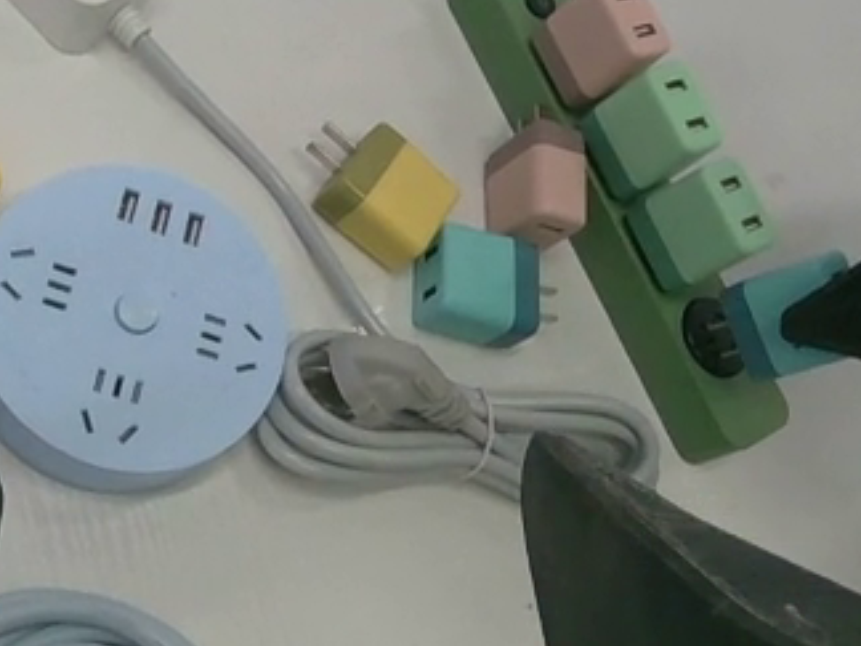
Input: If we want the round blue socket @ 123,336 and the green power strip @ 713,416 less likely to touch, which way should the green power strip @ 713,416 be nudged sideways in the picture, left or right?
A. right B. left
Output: A
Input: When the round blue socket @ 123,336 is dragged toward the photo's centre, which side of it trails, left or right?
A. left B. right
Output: A
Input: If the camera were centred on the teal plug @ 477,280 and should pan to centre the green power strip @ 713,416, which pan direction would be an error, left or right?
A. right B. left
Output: B
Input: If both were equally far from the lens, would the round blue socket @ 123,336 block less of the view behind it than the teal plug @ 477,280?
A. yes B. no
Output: B
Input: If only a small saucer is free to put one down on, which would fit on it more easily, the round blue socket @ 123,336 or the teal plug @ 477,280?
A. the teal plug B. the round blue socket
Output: A
